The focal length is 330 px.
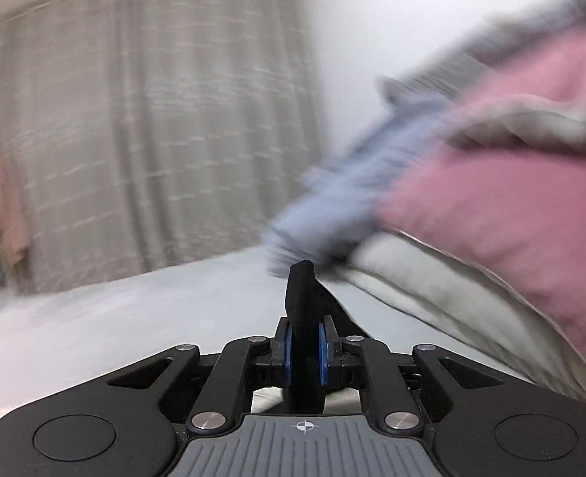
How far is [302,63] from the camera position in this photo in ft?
6.618

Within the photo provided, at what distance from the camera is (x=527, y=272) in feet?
0.718

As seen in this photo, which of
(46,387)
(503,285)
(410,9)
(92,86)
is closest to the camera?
(503,285)

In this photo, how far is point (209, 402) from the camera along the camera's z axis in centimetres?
6.2

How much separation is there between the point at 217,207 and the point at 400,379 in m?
2.026

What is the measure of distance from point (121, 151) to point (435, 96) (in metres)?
1.758

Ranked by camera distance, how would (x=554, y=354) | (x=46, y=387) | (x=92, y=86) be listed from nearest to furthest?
1. (x=554, y=354)
2. (x=46, y=387)
3. (x=92, y=86)

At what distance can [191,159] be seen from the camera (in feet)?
6.373

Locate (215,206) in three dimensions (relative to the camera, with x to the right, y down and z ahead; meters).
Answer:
(-0.486, -0.202, 2.019)

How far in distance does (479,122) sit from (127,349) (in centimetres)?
60.5

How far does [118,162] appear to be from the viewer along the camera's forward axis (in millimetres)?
1804

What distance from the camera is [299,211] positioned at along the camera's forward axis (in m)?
0.724

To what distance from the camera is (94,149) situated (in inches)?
68.97

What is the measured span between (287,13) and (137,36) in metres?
1.039

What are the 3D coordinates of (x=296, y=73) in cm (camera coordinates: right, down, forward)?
(1.4, -110.3, 202.1)

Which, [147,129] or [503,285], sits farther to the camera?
[147,129]

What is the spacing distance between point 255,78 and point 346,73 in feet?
2.003

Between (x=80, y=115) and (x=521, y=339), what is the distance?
7.619ft

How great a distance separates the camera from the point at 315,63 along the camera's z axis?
6.648 ft

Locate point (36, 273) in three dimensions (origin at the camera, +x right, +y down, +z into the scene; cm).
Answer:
(-174.5, 22.5, 173.0)

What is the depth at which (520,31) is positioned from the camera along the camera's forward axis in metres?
0.278

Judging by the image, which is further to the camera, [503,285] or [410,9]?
[410,9]
